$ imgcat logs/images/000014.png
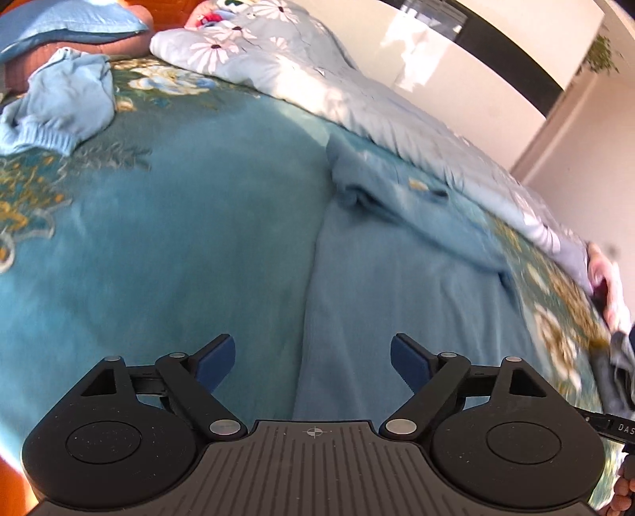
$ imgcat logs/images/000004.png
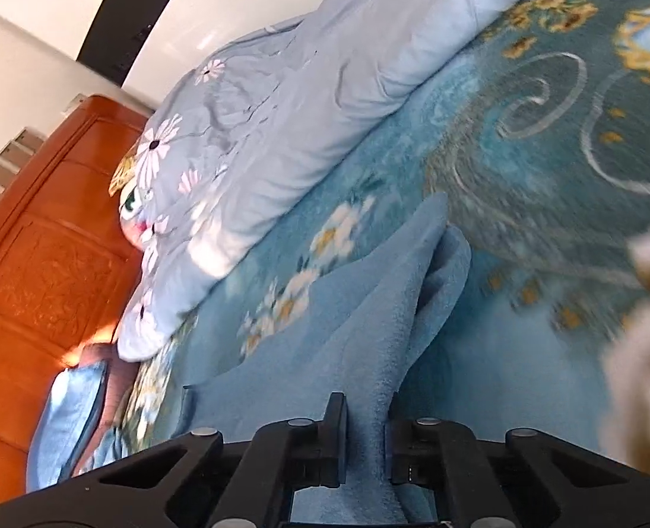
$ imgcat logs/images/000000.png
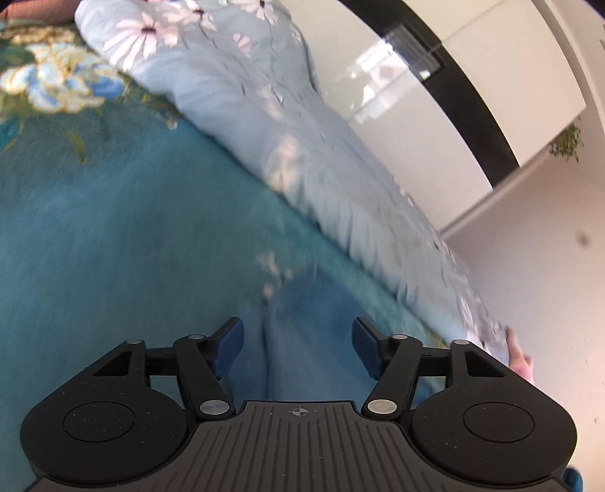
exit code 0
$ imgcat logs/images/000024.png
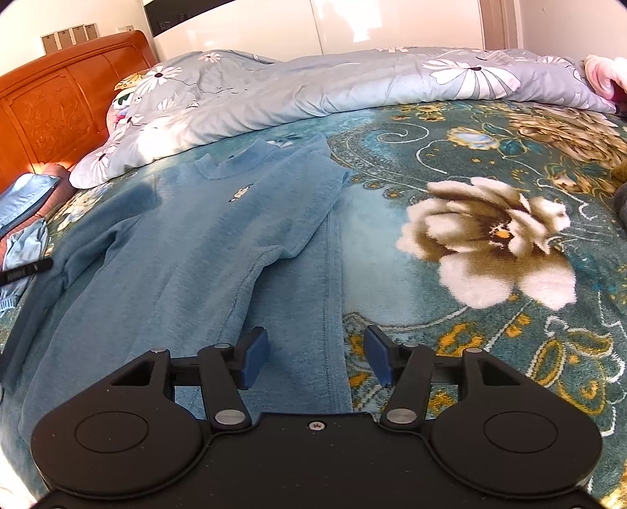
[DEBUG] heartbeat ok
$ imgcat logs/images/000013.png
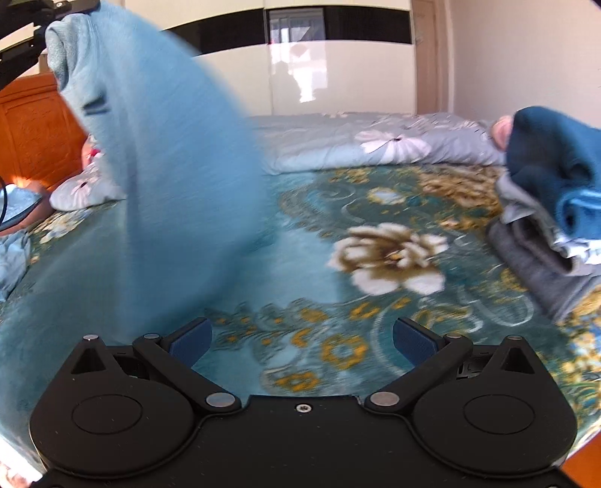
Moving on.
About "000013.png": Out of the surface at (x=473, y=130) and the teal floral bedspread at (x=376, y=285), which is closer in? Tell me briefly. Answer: That would be the teal floral bedspread at (x=376, y=285).
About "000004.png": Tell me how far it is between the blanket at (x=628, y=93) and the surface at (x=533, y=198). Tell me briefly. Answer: 8.5 cm or so.
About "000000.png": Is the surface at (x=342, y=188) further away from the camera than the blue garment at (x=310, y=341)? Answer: yes
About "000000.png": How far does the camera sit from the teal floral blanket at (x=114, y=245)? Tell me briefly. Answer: Depth: 17.5 cm.
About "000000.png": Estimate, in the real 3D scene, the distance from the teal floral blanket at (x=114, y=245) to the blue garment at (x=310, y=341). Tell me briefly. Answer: Around 19.3 cm, point to point.
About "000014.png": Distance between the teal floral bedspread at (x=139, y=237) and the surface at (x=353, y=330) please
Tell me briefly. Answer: roughly 17.2 cm
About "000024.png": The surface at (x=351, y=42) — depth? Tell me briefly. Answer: Its depth is about 136.7 cm.
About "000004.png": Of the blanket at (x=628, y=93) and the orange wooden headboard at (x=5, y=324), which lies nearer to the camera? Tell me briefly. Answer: The blanket is in front.
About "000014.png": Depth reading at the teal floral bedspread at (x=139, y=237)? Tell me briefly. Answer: Somewhere near 18.7 cm.
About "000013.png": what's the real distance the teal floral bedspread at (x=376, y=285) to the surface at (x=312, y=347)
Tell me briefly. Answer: I'd say 10.3 cm.
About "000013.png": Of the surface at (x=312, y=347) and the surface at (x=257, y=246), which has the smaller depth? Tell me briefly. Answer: The surface at (x=312, y=347) is nearer.
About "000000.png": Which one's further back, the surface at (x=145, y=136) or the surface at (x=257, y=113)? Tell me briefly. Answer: It would be the surface at (x=257, y=113).
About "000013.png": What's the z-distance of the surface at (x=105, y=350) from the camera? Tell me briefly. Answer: The surface at (x=105, y=350) sits about 6.7 cm away.
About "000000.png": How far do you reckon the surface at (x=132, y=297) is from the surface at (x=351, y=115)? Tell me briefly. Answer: Estimated: 162.6 cm.
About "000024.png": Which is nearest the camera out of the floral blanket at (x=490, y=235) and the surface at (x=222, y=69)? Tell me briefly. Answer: the floral blanket at (x=490, y=235)
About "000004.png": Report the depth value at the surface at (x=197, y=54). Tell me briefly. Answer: The surface at (x=197, y=54) sits about 170.4 cm away.
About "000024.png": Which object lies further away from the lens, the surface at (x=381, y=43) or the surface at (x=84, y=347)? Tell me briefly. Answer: Looks like the surface at (x=381, y=43).
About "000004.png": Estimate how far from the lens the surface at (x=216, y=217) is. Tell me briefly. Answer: It's about 63.3 cm away.
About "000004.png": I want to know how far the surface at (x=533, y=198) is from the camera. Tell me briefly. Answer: Maybe 21.7 cm.
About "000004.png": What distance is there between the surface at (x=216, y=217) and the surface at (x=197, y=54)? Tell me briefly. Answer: My estimate is 141.3 cm.
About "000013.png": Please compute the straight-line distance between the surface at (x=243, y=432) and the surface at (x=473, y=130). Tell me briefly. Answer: Roughly 92.1 cm.
